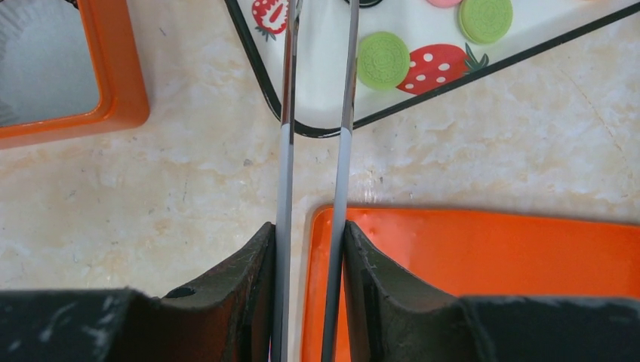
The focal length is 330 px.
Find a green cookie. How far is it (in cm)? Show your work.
Pixel: (383, 52)
Endpoints: (383, 32), (383, 89)
Size in the image = 89 - 32 = 57 px
True size ≈ 4.5 cm
Depth = focal length × true size / size in the image = 330 × 4.5 / 57 = 26.1 cm
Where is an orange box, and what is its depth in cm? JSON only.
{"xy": [121, 111], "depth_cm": 20.9}
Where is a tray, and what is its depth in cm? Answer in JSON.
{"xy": [552, 22], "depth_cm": 27.0}
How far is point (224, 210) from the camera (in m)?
0.265
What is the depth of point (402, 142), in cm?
27.4
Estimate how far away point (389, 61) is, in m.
0.256
